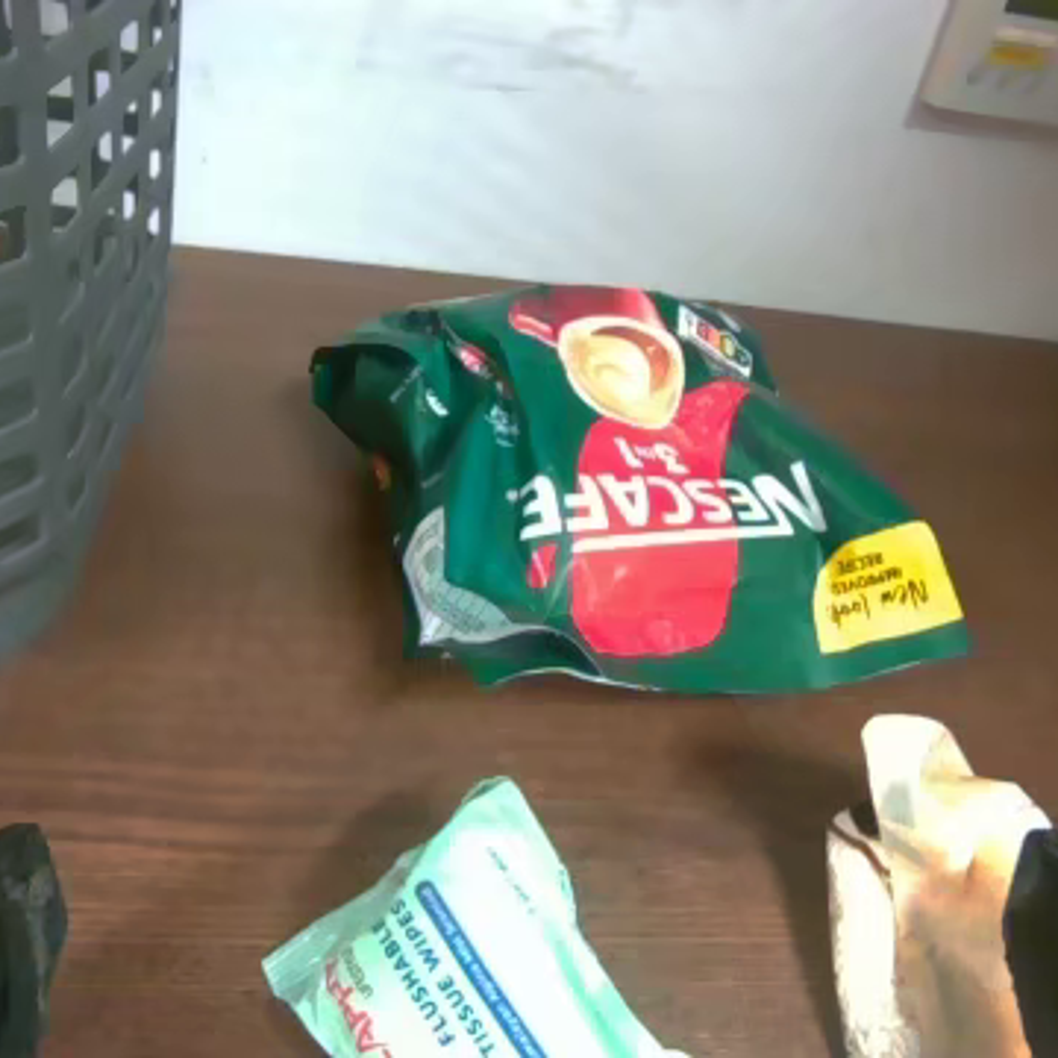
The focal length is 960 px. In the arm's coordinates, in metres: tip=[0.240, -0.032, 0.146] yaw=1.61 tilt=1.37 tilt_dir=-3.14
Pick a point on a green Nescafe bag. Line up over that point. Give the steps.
Green Nescafe bag: at (630, 483)
Where the gripper would land: below the image
Error right in the image ≈ 0.047 m
Error up in the image ≈ 0.216 m
Image right, in the arm's axes = (cos(yaw), sin(yaw)) = (cos(1.61), sin(1.61)) = (-0.039, 0.999)
Image up, in the arm's axes = (-sin(yaw), cos(yaw)) = (-0.999, -0.039)
Move = error right × image right + error up × image up = 0.047 × (-0.039, 0.999) + 0.216 × (-0.999, -0.039) = (-0.218, 0.039) m
New position = tip + move = (0.240, -0.032) + (-0.218, 0.039) = (0.022, 0.007) m
Distance to move = √((-0.218)² + 0.039²) = 0.221 m
Already lined up (within 0.02 m)? 0.221 ≥ 0.02, so no
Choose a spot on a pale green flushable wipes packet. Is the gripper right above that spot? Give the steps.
Pale green flushable wipes packet: at (471, 956)
Where the gripper would land: below the image
Error right in the image ≈ 0.004 m
Error up in the image ≈ 0.058 m
Image right, in the arm's axes = (cos(yaw), sin(yaw)) = (cos(1.61), sin(1.61)) = (-0.039, 0.999)
Image up, in the arm's axes = (-sin(yaw), cos(yaw)) = (-0.999, -0.039)
Move = error right × image right + error up × image up = 0.004 × (-0.039, 0.999) + 0.058 × (-0.999, -0.039) = (-0.058, 0.002) m
New position = tip + move = (0.240, -0.032) + (-0.058, 0.002) = (0.182, -0.030) m
Distance to move = √((-0.058)² + 0.002²) = 0.058 m
Lined up (within 0.02 m)? 0.058 ≥ 0.02, so no
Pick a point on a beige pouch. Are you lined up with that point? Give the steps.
Beige pouch: at (930, 880)
Where the gripper would land: below the image
Error right in the image ≈ 0.127 m
Error up in the image ≈ 0.092 m
Image right, in the arm's axes = (cos(yaw), sin(yaw)) = (cos(1.61), sin(1.61)) = (-0.039, 0.999)
Image up, in the arm's axes = (-sin(yaw), cos(yaw)) = (-0.999, -0.039)
Move = error right × image right + error up × image up = 0.127 × (-0.039, 0.999) + 0.092 × (-0.999, -0.039) = (-0.097, 0.123) m
New position = tip + move = (0.240, -0.032) + (-0.097, 0.123) = (0.143, 0.091) m
Distance to move = √((-0.097)² + 0.123²) = 0.157 m
Lined up (within 0.02 m)? 0.157 ≥ 0.02, so no
